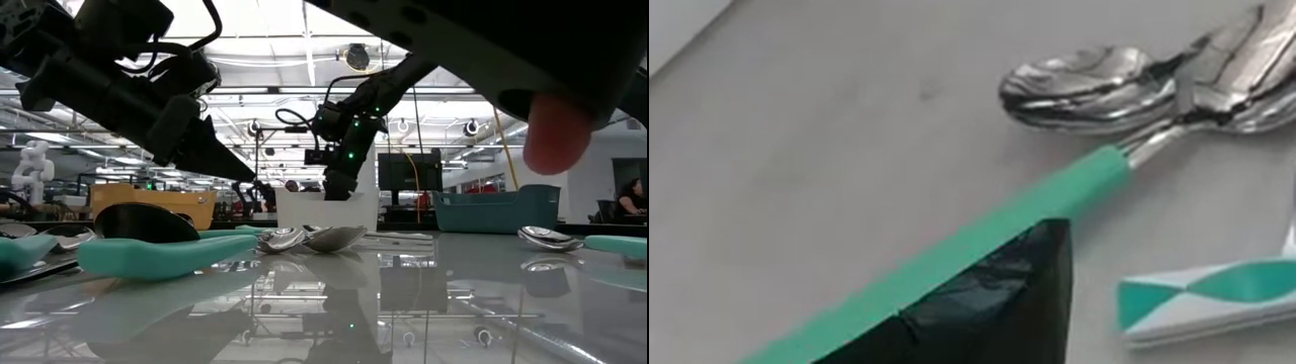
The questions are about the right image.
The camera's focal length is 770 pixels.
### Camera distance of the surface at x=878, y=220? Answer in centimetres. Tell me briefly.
The camera is separated from the surface at x=878, y=220 by 22.8 centimetres.

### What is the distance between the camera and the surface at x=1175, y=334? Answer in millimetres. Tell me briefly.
Along the camera's viewing axis, the surface at x=1175, y=334 is 170 millimetres out.

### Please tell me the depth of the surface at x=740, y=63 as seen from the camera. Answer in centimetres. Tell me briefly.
From the viewpoint of this photo, the surface at x=740, y=63 is 29.5 centimetres away.

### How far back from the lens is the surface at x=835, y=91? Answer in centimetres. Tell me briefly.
The surface at x=835, y=91 has a depth from the camera of 27.0 centimetres.

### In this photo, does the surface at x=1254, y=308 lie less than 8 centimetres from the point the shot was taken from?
Nope

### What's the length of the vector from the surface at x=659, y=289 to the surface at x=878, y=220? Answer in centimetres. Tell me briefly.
The Euclidean distance from the surface at x=659, y=289 to the surface at x=878, y=220 measures 6.1 centimetres.

